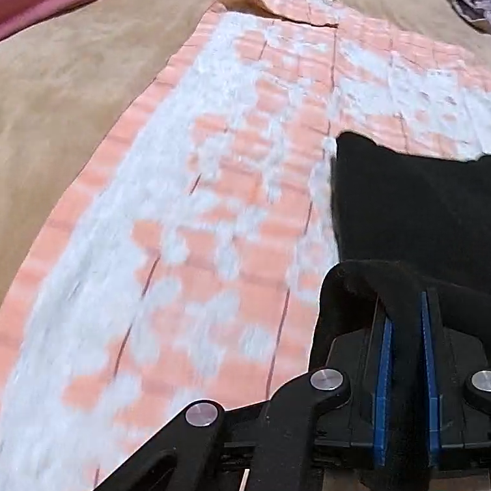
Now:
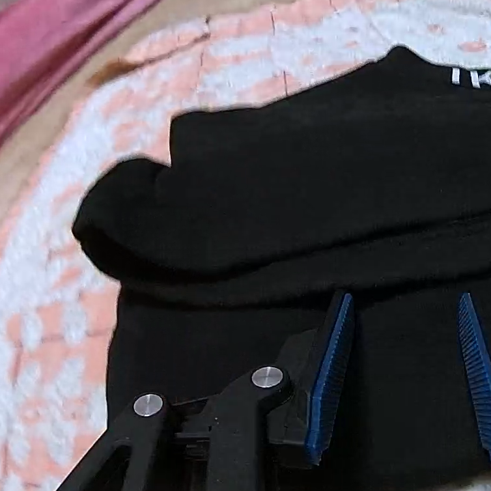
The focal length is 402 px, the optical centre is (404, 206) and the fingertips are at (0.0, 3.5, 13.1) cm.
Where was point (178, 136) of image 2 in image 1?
[347, 155]
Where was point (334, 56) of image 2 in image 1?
[439, 126]
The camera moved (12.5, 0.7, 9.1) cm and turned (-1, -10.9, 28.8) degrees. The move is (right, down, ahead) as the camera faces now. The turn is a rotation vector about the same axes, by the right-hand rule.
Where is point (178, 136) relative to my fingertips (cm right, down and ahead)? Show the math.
Same point in image 1: (347, 155)
Lens distortion: too large to triangulate
Depth ≈ 19.4 cm
Right of the camera ≈ -12.5 cm
Down from the camera ≈ -3.9 cm
From the fingertips = (right, down, depth) - fingertips = (-12.5, -3.9, 19.4) - (0.0, 3.5, 13.1) = (-12.5, -7.4, 6.3) cm
Between the fingers? no
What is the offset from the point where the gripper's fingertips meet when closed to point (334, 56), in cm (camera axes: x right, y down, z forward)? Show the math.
Same point in image 1: (439, 126)
Lens distortion: large, but it has little effect on this depth
Without the rotation = (439, 126) rotated by (1, 10.9, -28.8) degrees = (469, 90)
Shift in x = 469 - 334 = 135 px
Pixels from centre = 469 - 404 = 65 px
Depth = (focal length * move right - pixels from centre * move ahead) / shift = (402 * 12.5 - 65 * 9.1) / 135 = (5025 - 591.5) / 135 = 4433.5 / 135 = 32.8 cm
Right of the camera ≈ -6.1 cm
Down from the camera ≈ -13.0 cm
From the fingertips = (right, down, depth) - fingertips = (-6.1, -13.0, 32.8) - (0.0, 3.5, 13.1) = (-6.1, -16.5, 19.7) cm
Between the fingers? no
